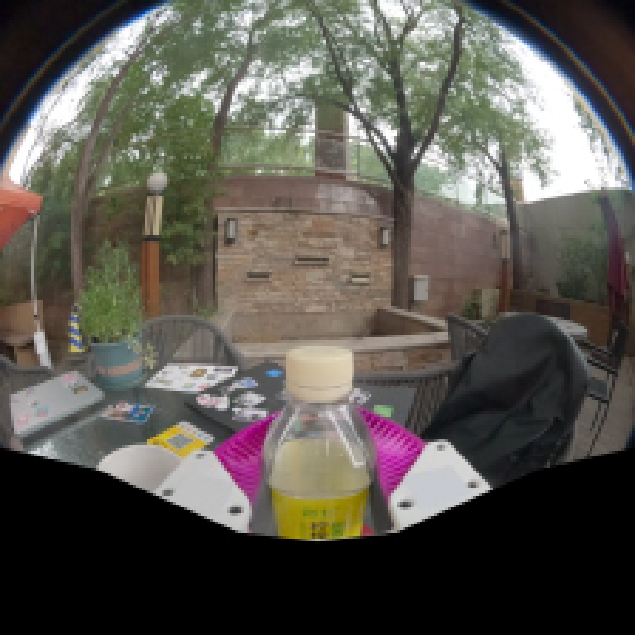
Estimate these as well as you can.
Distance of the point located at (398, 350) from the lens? Approx. 1.79 m
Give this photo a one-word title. Patio
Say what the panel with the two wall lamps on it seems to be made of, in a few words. Stacked tan and brown stone
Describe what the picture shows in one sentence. A gripper with magenta ribbed fingers is at a clear bottle of yellow drink with a cream cap, in an outdoor patio with a table, chairs, trees and a stone wall.
